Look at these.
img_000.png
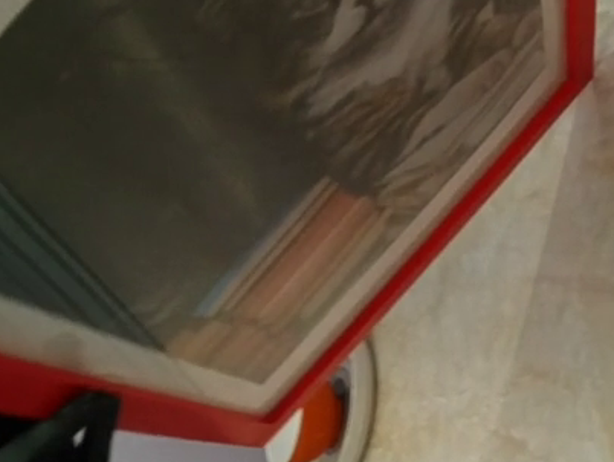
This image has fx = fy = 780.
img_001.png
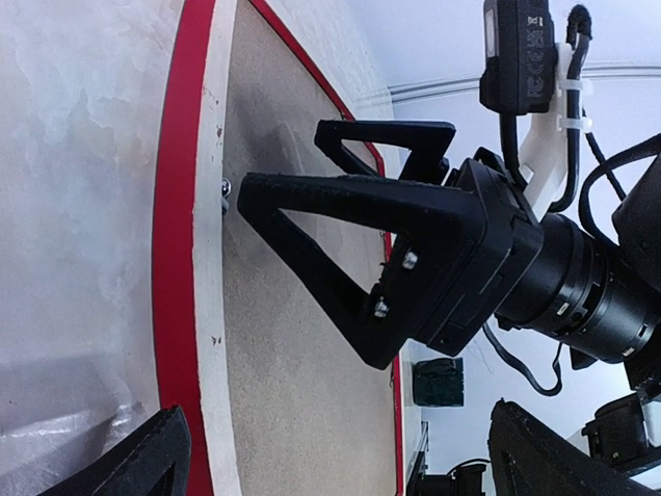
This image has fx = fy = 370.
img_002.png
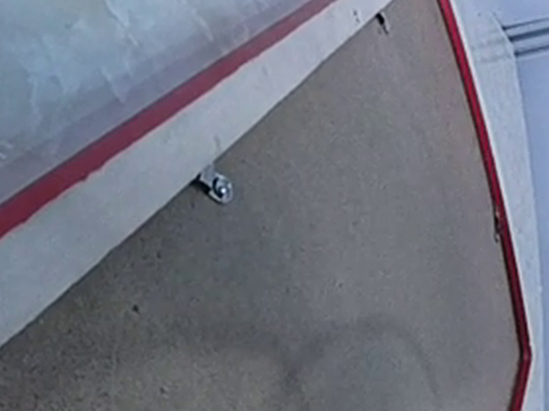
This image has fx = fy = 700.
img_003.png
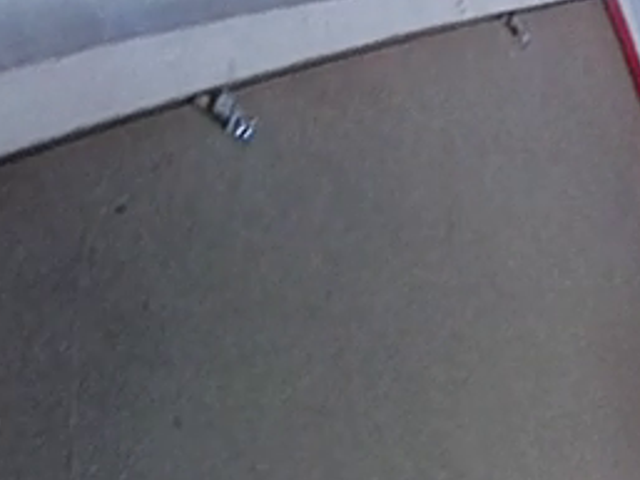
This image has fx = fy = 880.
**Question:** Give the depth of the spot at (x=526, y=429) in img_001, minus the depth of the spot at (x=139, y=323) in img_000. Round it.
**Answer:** -0.24 m

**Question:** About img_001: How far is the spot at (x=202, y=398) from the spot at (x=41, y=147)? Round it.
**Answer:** 0.09 m

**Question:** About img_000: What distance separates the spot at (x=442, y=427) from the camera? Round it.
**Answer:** 0.62 m

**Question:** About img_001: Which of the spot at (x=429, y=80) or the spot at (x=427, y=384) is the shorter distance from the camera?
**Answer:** the spot at (x=427, y=384)

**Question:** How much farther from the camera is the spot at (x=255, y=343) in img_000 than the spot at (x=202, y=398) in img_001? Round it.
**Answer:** 0.29 m

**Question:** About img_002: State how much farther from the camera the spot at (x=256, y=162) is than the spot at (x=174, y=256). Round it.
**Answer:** 0.04 m

